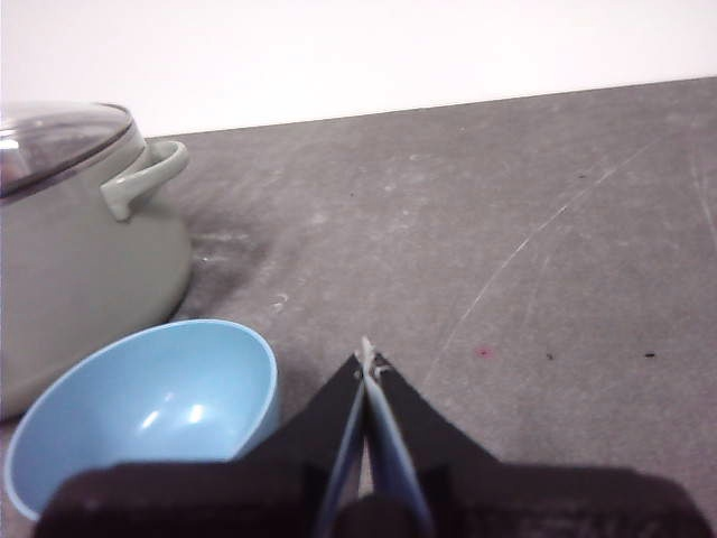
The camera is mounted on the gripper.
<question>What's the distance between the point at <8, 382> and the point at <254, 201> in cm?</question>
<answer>31.5 cm</answer>
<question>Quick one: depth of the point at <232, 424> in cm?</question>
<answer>27.6 cm</answer>
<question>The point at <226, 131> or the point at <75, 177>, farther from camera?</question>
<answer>The point at <226, 131></answer>
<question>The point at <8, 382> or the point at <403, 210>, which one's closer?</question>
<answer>The point at <8, 382></answer>
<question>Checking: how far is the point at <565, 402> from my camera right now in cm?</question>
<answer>26.6 cm</answer>
